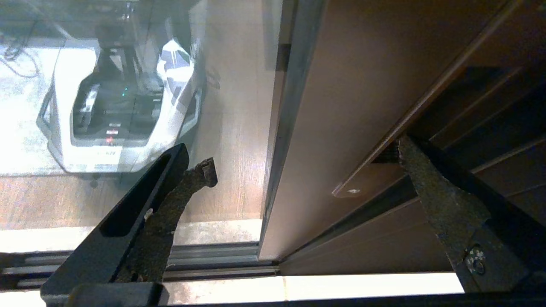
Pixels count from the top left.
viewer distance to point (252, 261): 102.4 cm
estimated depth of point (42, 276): 97.5 cm
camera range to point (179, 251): 102.6 cm
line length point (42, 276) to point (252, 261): 74.3 cm
